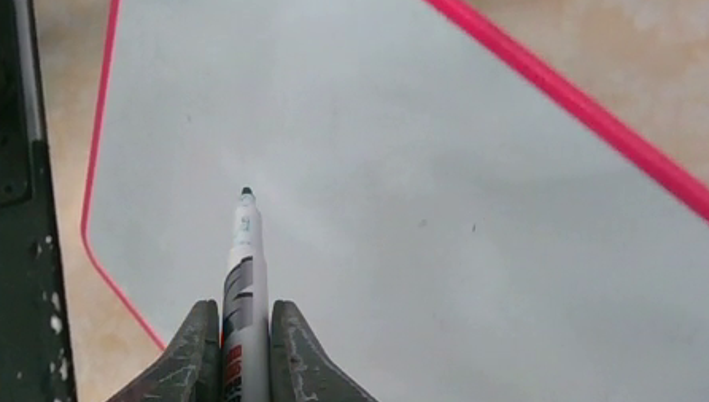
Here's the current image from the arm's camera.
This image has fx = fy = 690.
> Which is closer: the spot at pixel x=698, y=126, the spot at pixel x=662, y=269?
the spot at pixel x=662, y=269
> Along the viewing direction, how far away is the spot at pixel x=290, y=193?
around 29.0 cm
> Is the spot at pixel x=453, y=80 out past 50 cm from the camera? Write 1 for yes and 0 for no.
0
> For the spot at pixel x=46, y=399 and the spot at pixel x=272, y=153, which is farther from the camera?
the spot at pixel x=46, y=399
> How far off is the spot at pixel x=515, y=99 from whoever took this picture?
around 21.0 cm
